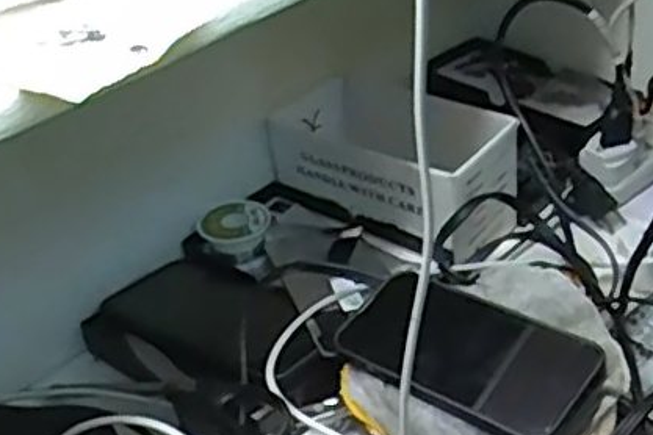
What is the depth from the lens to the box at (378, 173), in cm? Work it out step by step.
Edge pixels: (267, 124), (516, 192)
Real size across the line of sight ≈ 20.0 cm
Apparent size = √((516 - 267)² + (192 - 124)²) = 258 px
Focal length ≈ 890 px
Distance from the camera = focal length × real size / apparent size = 890 × 20.0 / 258 = 69.0 cm
